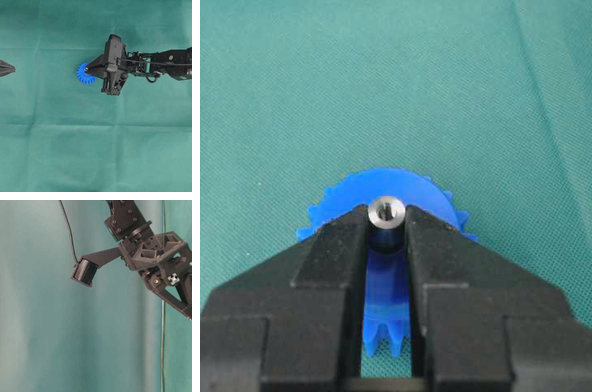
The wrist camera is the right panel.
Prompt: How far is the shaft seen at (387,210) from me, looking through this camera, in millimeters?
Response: 148 millimeters

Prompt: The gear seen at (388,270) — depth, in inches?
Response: 6.3 inches

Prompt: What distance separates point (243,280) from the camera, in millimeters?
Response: 98 millimeters

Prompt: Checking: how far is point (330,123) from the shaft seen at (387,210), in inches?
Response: 4.1 inches

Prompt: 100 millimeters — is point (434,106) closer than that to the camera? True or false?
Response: False

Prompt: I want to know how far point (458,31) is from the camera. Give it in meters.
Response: 0.266 meters

